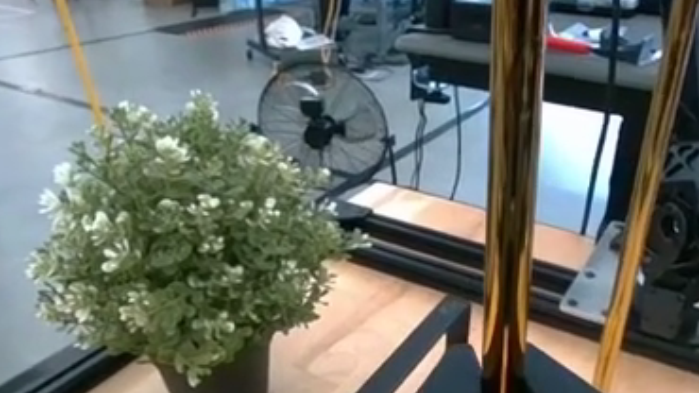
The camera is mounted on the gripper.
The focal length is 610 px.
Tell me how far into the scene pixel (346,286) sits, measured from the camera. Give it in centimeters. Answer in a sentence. The estimated depth of pixel (346,286) from the camera is 59.2 cm.
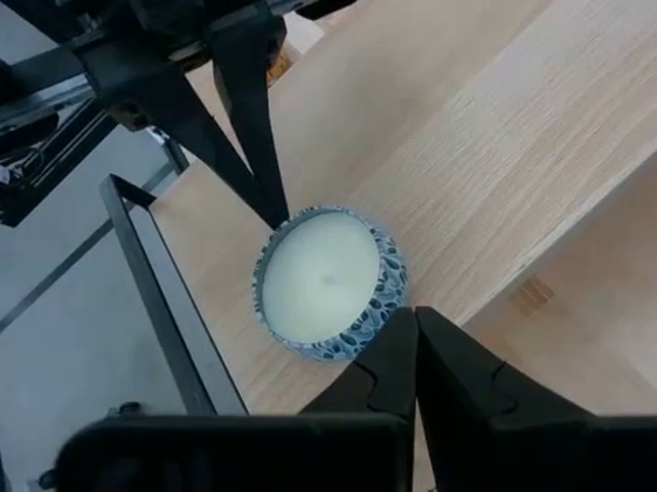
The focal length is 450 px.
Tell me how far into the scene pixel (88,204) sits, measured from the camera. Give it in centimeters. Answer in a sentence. The estimated depth of pixel (88,204) from the camera is 214.3 cm.
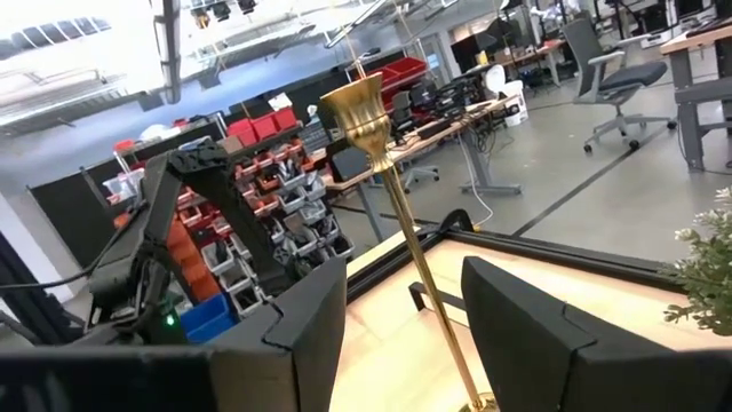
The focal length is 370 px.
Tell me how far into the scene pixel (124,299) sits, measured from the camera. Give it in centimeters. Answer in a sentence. The estimated depth of pixel (124,299) from the camera is 40.8 cm.
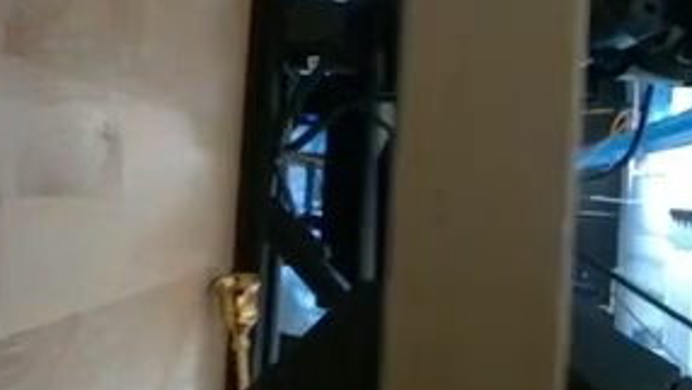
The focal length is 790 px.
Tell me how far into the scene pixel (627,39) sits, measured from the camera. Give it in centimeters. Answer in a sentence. The estimated depth of pixel (627,39) from the camera is 42.6 cm.
